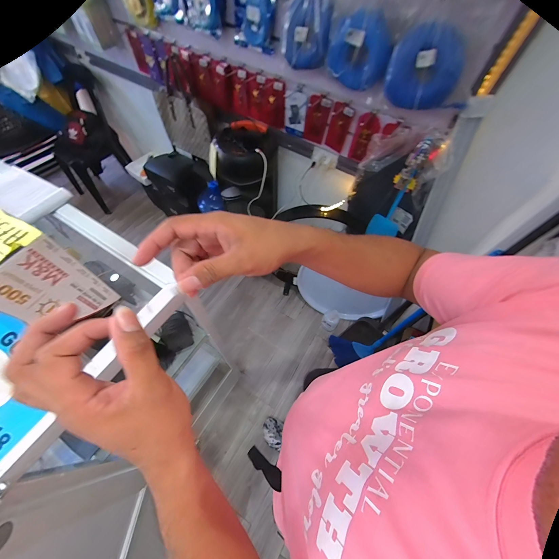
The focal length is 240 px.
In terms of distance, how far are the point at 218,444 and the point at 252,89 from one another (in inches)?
61.67

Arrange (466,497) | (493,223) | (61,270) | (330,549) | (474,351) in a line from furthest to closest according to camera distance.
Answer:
1. (493,223)
2. (61,270)
3. (474,351)
4. (330,549)
5. (466,497)

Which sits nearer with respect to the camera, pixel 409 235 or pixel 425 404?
pixel 425 404

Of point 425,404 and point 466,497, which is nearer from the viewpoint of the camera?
point 466,497

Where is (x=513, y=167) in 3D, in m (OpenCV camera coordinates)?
(0.632, -0.304, 0.660)

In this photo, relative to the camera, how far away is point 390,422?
0.726 ft

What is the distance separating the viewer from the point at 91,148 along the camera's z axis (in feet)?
5.041

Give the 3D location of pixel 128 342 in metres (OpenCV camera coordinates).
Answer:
(-0.108, 0.045, 0.175)

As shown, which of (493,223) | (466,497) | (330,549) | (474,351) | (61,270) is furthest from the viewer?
(493,223)

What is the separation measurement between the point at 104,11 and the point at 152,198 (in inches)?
39.14

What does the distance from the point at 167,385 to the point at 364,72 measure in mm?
871

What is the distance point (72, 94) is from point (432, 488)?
226.4cm

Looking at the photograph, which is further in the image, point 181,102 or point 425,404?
point 181,102

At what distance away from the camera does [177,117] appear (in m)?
1.144

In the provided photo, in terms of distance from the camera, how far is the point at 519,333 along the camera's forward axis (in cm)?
20.2

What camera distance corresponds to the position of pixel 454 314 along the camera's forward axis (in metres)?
0.288

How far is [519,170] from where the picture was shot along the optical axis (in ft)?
2.190

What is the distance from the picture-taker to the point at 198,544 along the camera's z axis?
0.205 m

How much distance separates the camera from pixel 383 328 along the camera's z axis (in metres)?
1.446

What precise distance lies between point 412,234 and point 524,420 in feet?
3.369

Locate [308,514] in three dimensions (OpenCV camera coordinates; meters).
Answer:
(0.028, 0.223, 0.232)

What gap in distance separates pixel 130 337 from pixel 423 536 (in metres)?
0.230

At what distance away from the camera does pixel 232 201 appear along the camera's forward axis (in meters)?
1.131
